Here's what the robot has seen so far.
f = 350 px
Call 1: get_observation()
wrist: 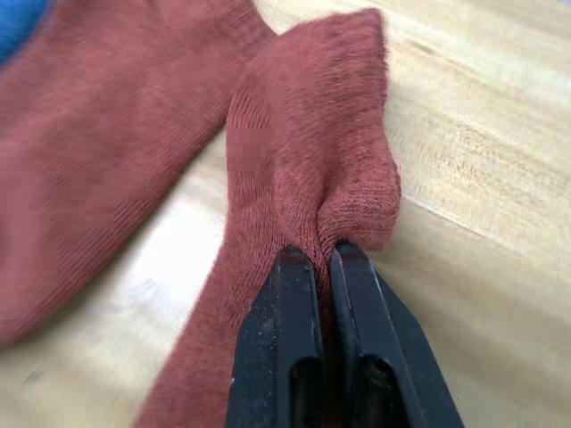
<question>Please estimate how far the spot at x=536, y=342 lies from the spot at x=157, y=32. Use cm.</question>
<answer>18.5</answer>
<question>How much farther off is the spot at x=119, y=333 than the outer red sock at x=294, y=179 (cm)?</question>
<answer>2.2</answer>
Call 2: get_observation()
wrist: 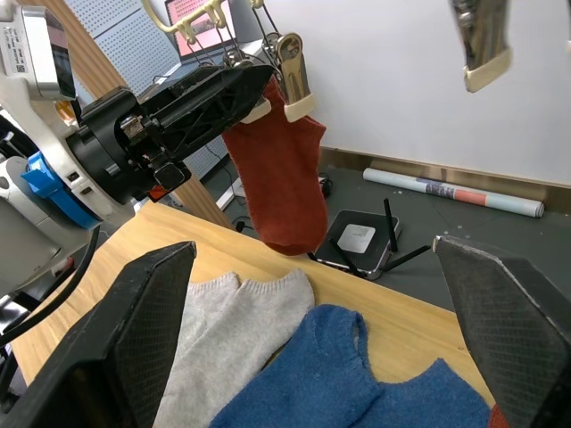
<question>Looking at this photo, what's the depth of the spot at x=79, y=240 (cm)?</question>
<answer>20.1</answer>
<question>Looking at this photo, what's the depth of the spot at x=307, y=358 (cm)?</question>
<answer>29.8</answer>
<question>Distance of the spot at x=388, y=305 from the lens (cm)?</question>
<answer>31.7</answer>
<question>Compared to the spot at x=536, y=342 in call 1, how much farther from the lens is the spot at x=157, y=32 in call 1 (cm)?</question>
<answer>3.4</answer>
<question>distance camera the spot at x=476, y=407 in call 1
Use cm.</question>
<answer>11.0</answer>
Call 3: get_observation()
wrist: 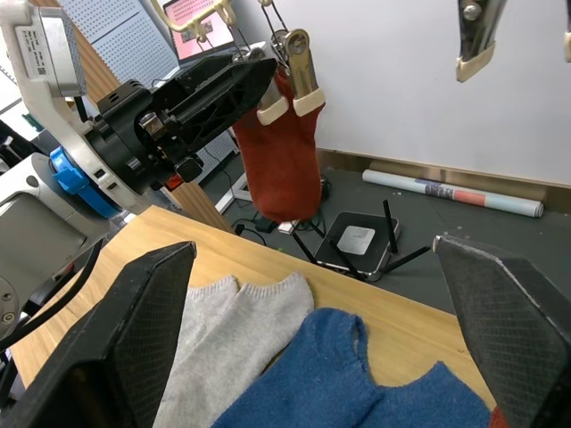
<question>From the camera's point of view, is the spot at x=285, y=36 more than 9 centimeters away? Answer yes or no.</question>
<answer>yes</answer>
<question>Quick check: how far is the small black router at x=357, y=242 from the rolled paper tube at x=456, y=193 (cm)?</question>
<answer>36.4</answer>
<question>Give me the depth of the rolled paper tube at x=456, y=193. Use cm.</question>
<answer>113.6</answer>
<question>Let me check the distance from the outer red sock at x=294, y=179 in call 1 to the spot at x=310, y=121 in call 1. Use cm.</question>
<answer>1.8</answer>
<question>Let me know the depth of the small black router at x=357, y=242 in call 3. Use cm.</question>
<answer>111.9</answer>
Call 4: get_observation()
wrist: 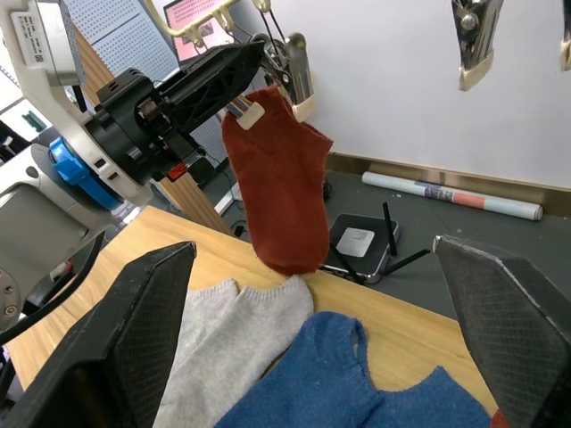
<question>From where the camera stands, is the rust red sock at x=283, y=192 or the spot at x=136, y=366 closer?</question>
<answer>spot at x=136, y=366</answer>
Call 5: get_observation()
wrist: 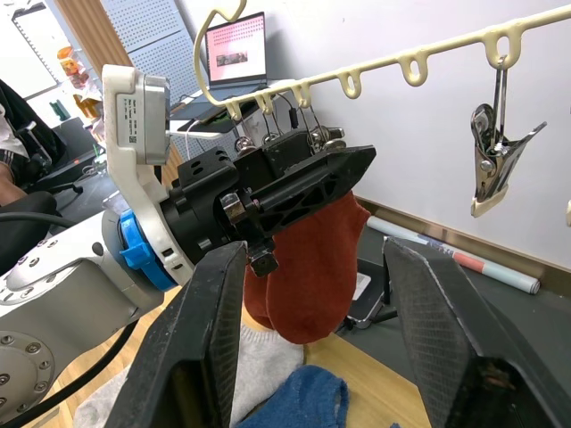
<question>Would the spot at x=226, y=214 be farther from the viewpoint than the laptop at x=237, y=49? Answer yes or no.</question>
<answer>no</answer>
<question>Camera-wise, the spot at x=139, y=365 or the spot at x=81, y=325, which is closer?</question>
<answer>spot at x=139, y=365</answer>
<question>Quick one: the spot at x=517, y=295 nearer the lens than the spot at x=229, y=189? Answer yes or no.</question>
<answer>no</answer>
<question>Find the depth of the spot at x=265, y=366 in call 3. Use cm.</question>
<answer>31.4</answer>
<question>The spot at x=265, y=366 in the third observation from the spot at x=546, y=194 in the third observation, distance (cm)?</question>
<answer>104.0</answer>
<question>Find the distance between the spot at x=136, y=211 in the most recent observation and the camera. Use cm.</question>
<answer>17.1</answer>
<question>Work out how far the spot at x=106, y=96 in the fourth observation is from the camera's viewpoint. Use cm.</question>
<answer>18.7</answer>
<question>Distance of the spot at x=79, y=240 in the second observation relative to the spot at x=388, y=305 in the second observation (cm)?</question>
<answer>25.1</answer>
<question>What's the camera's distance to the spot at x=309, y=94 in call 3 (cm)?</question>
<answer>22.0</answer>
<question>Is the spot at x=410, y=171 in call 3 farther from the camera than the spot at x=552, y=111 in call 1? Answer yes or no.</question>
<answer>yes</answer>
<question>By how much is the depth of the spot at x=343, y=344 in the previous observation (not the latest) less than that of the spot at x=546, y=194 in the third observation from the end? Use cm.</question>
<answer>69.5</answer>
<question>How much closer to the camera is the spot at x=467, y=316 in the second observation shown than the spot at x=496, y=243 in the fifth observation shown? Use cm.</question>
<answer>95.6</answer>
